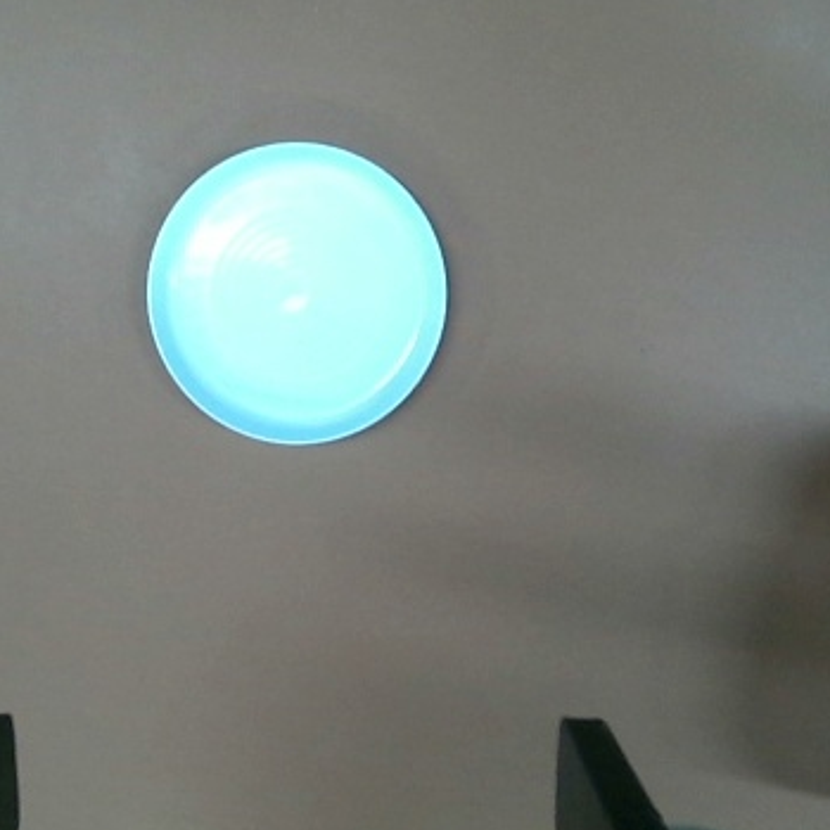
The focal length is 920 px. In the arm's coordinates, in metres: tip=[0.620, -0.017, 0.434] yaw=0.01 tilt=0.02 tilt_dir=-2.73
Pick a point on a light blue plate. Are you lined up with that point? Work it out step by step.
Light blue plate: at (295, 292)
Going straight down, the gripper lands at: (339, 454)
Offset right in the image ≈ -0.026 m
Offset up in the image ≈ 0.105 m
Image right, in the arm's axes = (cos(yaw), sin(yaw)) = (cos(0.01), sin(0.01)) = (1.000, 0.010)
Image up, in the arm's axes = (-sin(yaw), cos(yaw)) = (-0.010, 1.000)
Move = offset right × image right + offset up × image up = -0.026 × (1.000, 0.010) + 0.105 × (-0.010, 1.000) = (-0.027, 0.105) m
Target = tip + move = (0.620, -0.017) + (-0.027, 0.105) = (0.593, 0.088) m
Length of the move = √((-0.027)² + 0.105²) = 0.108 m
Lined up (within 0.02 m)? 0.108 ≥ 0.02, so no
